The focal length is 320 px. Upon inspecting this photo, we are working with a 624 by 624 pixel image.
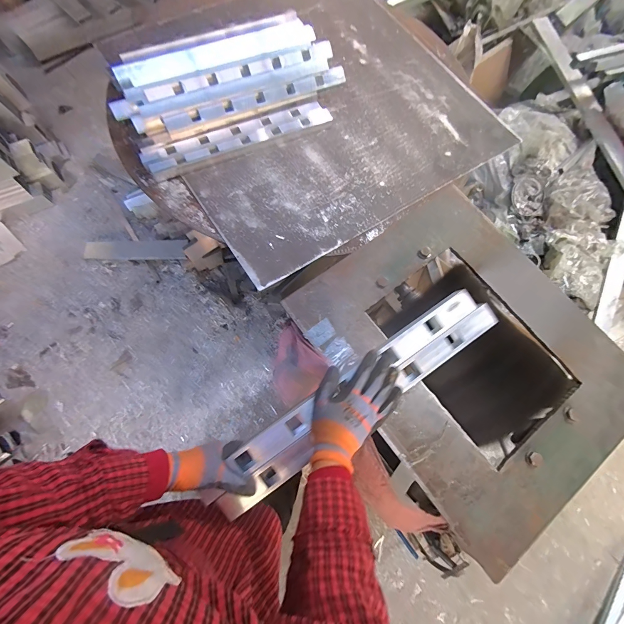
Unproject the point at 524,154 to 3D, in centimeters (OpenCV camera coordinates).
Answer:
(84.8, -62.7, 126.2)

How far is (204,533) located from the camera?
498 mm

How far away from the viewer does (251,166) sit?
0.896 metres

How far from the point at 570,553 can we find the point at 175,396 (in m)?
1.586

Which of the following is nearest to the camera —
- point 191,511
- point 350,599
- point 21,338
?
point 350,599

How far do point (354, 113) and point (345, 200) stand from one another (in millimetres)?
318

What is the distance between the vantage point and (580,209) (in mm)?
1226

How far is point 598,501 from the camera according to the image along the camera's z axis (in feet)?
3.922

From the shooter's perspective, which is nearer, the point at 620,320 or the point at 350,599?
the point at 350,599

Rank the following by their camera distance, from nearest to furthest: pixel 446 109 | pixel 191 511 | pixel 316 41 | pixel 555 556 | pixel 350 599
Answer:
pixel 350 599 → pixel 191 511 → pixel 316 41 → pixel 446 109 → pixel 555 556

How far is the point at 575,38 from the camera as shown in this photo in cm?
146.8

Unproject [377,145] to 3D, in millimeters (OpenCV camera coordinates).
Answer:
(199, -501, 955)

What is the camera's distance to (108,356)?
128.6cm

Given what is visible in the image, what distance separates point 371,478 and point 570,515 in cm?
113.3

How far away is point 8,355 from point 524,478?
174.8 centimetres

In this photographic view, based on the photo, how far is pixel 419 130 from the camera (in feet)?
3.222

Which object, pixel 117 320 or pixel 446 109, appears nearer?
pixel 446 109

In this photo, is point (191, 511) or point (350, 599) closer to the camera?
point (350, 599)

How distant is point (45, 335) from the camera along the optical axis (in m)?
1.299

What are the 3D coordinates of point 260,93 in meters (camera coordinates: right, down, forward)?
(-0.144, -0.611, 0.887)

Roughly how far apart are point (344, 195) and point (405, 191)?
0.180 m

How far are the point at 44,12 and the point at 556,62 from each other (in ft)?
8.038

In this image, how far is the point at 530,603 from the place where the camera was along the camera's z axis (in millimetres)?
1109
